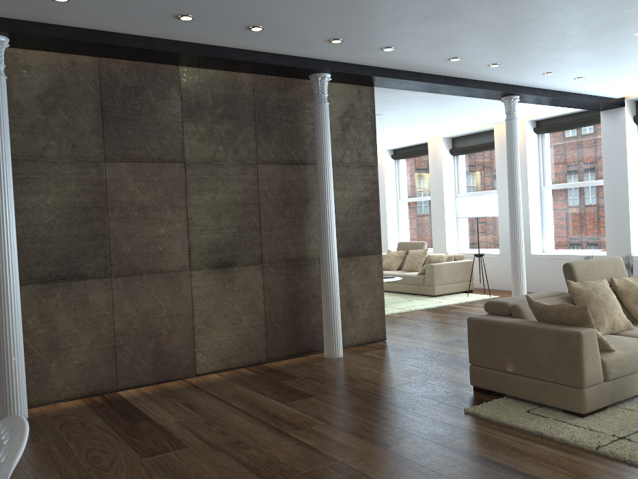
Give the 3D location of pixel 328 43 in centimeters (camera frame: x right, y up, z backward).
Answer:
(9, 177, -545)

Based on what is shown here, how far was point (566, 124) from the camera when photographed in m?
9.95

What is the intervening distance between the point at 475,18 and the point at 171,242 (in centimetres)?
328

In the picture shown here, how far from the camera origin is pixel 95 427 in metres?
4.37

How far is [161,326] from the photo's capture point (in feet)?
18.1

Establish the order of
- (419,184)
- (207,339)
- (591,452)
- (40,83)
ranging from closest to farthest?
1. (591,452)
2. (40,83)
3. (207,339)
4. (419,184)

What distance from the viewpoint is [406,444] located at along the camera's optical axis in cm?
370

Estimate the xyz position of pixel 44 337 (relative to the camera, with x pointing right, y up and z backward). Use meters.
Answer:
(-2.24, -0.80, -5.01)

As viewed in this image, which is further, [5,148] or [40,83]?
[40,83]

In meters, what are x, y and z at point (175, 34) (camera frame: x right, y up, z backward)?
(-1.18, 1.70, -5.02)

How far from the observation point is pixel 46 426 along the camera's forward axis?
176 inches

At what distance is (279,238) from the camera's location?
619cm

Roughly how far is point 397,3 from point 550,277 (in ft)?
22.8

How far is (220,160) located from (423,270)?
226 inches

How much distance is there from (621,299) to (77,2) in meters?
4.87

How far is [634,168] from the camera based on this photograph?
9.00 metres

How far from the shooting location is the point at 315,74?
6104 mm

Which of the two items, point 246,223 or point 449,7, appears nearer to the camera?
point 449,7

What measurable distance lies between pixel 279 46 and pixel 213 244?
6.37 feet

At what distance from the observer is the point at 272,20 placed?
15.7 ft

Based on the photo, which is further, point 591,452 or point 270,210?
point 270,210

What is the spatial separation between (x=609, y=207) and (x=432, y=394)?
19.5 feet

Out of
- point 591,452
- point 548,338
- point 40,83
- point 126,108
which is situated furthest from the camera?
point 126,108
